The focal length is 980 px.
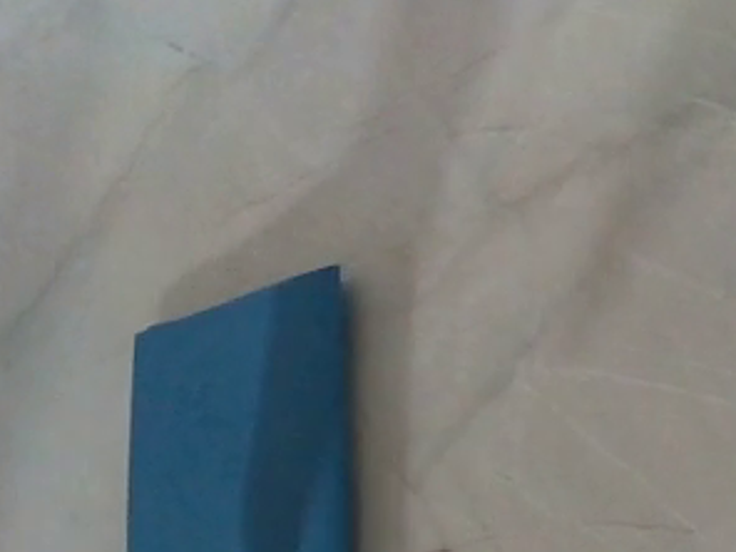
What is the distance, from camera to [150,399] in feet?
1.011

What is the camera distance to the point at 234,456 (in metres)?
0.278

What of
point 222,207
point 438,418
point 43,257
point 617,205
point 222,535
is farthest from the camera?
point 43,257

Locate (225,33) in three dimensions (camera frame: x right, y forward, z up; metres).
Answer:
(-0.043, 0.327, 0.075)

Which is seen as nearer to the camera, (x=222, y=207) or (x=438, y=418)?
(x=438, y=418)

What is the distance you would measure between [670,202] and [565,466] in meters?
0.060

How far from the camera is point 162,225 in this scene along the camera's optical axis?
0.327 m

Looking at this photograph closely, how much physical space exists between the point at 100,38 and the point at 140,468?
16.3 centimetres

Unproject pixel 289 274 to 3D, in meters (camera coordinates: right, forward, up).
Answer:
(-0.021, 0.280, 0.000)

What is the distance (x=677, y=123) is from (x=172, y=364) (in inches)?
6.65

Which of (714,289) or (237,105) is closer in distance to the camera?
(714,289)

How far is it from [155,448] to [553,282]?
0.143 m

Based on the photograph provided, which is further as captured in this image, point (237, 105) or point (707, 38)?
point (237, 105)

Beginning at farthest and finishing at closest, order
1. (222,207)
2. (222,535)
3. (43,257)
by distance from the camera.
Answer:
(43,257)
(222,207)
(222,535)

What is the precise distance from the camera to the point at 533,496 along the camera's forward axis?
8.19 inches

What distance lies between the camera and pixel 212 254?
0.306m

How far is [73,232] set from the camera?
364mm

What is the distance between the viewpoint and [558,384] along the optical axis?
211 mm

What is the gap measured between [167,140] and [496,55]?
13.1 centimetres

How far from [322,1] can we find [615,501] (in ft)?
0.567

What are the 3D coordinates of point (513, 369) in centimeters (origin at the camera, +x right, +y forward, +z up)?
(3.3, 22.0, -2.1)

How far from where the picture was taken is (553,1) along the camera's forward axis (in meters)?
0.236

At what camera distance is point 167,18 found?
35.1 cm
